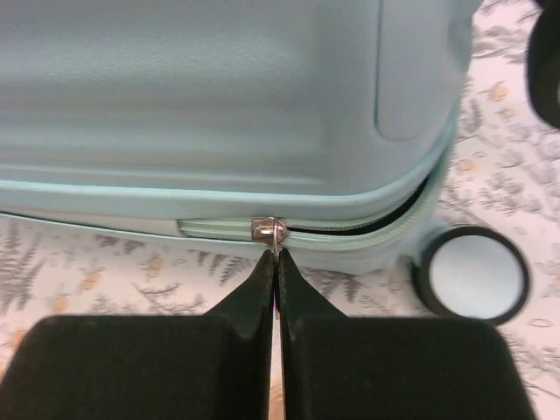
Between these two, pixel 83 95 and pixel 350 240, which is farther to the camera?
pixel 350 240

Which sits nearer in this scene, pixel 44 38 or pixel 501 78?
pixel 44 38

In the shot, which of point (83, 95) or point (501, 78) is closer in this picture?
point (83, 95)

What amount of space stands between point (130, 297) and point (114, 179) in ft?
0.600

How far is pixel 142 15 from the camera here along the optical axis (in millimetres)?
75

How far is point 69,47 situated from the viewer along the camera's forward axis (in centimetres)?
8.3

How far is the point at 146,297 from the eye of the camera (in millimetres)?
276

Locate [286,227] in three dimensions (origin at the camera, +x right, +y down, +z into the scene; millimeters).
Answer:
(2, 5, 132)

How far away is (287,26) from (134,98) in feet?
0.152

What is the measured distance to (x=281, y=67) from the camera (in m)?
0.081

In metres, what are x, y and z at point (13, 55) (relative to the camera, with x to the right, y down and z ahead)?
(-0.068, -0.040, 0.087)

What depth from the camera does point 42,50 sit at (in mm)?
85

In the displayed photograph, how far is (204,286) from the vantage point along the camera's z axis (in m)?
0.268

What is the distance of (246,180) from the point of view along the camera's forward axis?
0.118 m

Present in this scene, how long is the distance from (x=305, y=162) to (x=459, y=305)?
0.132m

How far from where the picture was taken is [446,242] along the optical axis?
189 millimetres

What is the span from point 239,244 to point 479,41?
0.280 metres

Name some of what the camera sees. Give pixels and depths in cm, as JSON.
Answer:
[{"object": "wheel", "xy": [472, 276], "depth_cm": 18.3}]
